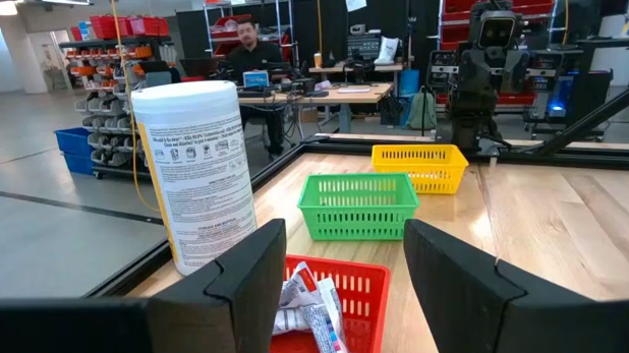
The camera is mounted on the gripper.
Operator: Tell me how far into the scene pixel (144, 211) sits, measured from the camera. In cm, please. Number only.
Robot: 249
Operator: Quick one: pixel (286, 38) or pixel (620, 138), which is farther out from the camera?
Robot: pixel (286, 38)
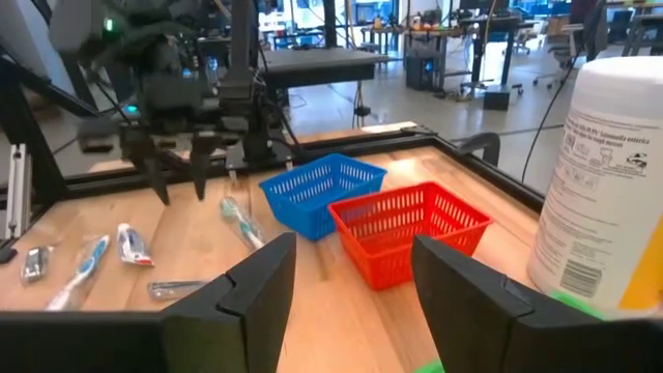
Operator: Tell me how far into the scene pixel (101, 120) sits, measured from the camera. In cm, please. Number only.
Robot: 34
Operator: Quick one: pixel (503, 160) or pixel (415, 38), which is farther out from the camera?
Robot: pixel (415, 38)
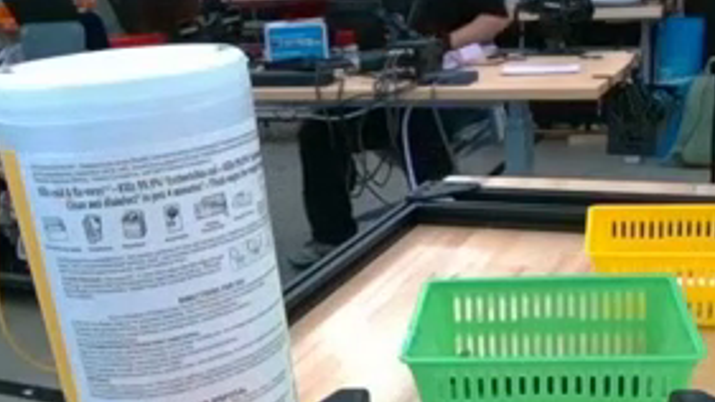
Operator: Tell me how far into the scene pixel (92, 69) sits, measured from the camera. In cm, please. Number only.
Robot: 35
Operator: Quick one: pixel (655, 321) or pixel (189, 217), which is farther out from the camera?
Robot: pixel (655, 321)
